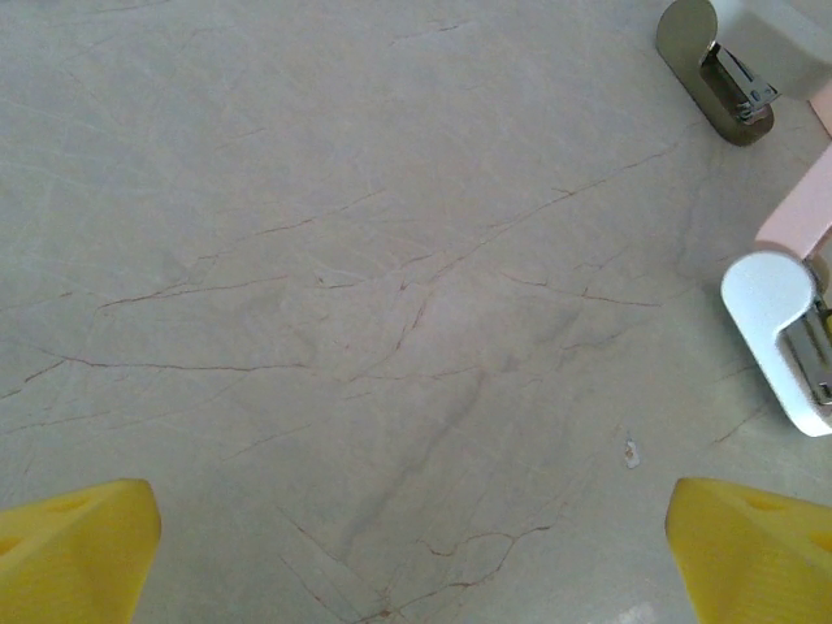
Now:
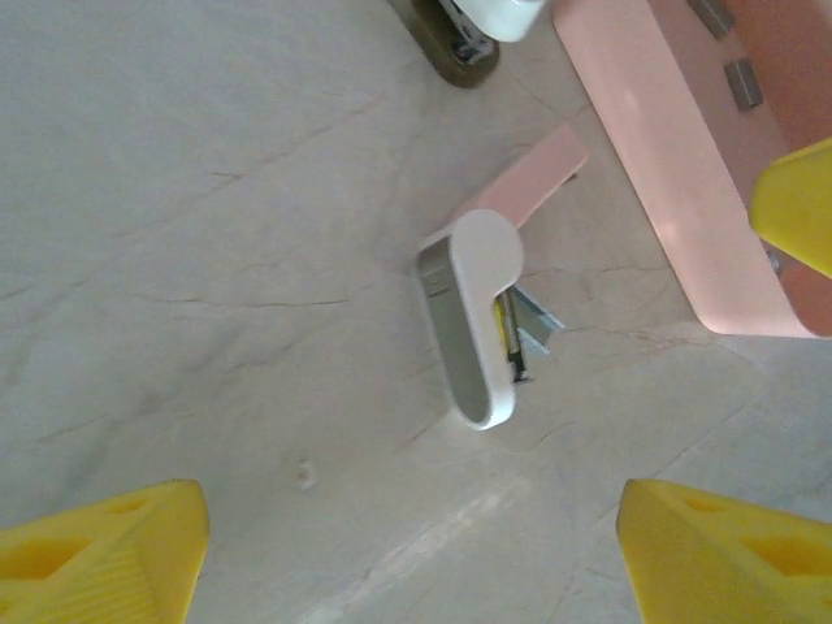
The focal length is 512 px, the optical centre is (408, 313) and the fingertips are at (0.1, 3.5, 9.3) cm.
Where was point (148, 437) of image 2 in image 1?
[509, 391]
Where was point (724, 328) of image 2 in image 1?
out of view
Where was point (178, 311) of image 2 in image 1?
[531, 291]
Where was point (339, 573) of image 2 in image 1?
[661, 557]
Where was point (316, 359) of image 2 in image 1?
[636, 351]
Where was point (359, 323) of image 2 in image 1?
[669, 326]
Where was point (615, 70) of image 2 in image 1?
out of view
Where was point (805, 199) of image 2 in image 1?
out of view
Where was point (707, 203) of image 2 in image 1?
out of view
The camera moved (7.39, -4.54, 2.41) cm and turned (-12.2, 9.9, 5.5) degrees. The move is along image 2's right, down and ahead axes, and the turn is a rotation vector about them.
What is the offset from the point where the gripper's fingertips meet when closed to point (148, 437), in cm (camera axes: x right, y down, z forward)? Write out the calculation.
Same point in image 1: (509, 391)
Lens distortion: small
Corrected for the turn = (509, 391) rotated by (12.2, -9.9, -5.5) degrees = (420, 275)
Disparity in x = 420 - 148 = 272 px
Pixels from centre = 420 - 408 = 12 px
Depth = (focal length · move right - pixels from centre · move ahead) / disparity = (512 · 7.39 - 12 · 2.41) / 272 = (3783.68 - 28.92) / 272 = 3754.76 / 272 = 13.8 cm
Right of the camera = (x - centre x) · depth / focal length = (148 - 408) · 13.8 / 512 = -7.0 cm
Down from the camera = (y - centre y) · depth / focal length = (437 - 313) · 13.8 / 512 = 3.3 cm
From the fingertips = (right, down, depth) - fingertips = (-7.0, 3.3, 13.8) - (0.1, 3.5, 9.3) = (-7.1, -0.2, 4.5) cm
Between the fingers? no
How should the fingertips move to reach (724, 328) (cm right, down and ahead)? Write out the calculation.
Same point in image 1: out of view, so can't triangulate
Estimated depth ≈ 21.6 cm
Right of the camera ≈ 13.5 cm
Down from the camera ≈ 0.6 cm
From the fingertips = (right, down, depth) - fingertips = (13.5, 0.6, 21.6) - (0.1, 3.5, 9.3) = (13.4, -2.9, 12.3) cm
Between the fingers? no
